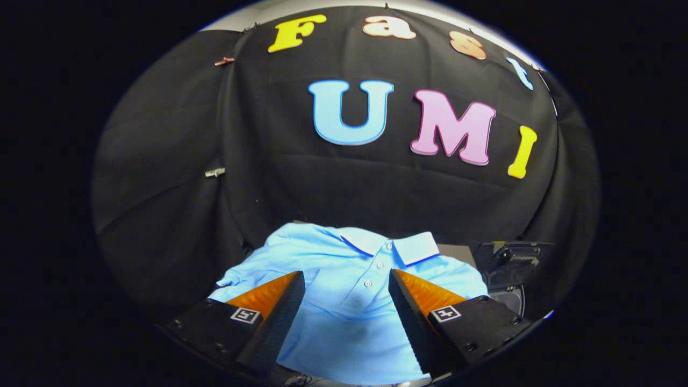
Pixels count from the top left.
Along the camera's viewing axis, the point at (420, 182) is 692 mm out.
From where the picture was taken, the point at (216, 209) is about 679 mm away.
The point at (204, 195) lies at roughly 603 mm from the camera.
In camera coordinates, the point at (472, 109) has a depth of 486 mm.
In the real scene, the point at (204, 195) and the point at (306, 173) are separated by 504 mm, point to point.
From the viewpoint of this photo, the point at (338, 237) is 251 mm away.
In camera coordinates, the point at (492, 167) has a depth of 584 mm.
